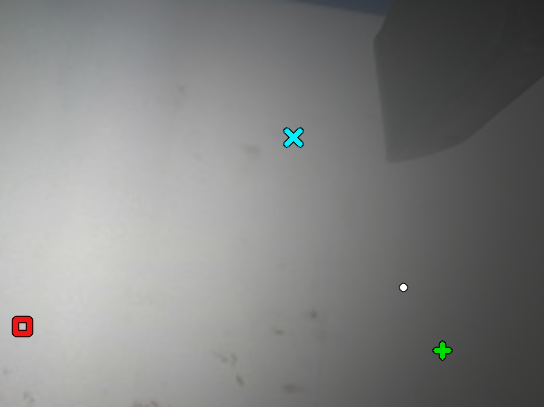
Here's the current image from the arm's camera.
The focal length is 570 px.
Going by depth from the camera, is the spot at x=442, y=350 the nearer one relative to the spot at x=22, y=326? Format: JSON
{"value": false}

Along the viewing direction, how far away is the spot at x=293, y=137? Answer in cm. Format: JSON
{"value_cm": 26.1}

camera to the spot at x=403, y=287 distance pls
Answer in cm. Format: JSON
{"value_cm": 26.4}

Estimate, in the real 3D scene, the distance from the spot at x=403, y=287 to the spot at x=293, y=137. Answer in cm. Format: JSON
{"value_cm": 8.2}

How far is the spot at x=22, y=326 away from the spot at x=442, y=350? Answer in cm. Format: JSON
{"value_cm": 18.0}

